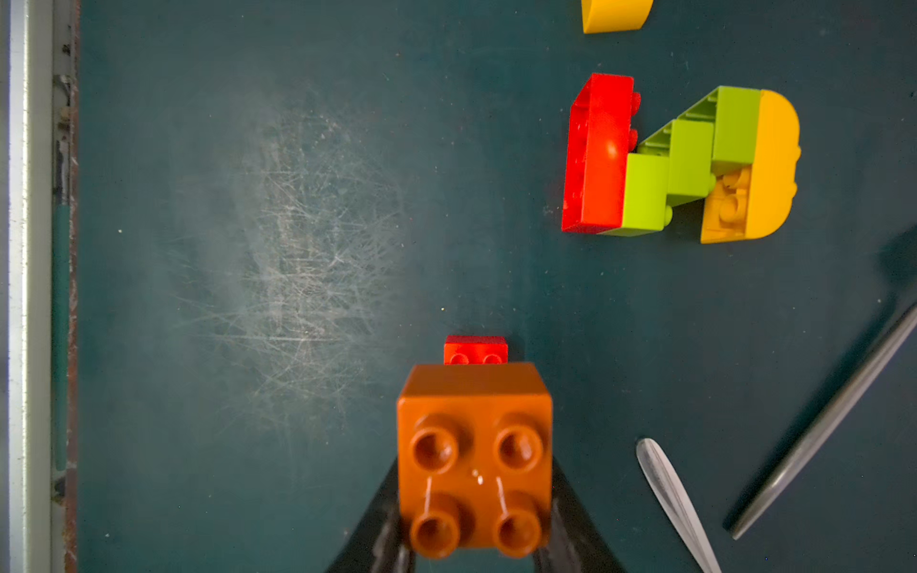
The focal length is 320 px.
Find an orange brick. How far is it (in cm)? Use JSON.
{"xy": [473, 412], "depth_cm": 6.7}
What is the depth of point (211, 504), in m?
0.18
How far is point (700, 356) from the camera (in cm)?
18.4
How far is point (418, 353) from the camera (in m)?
0.18
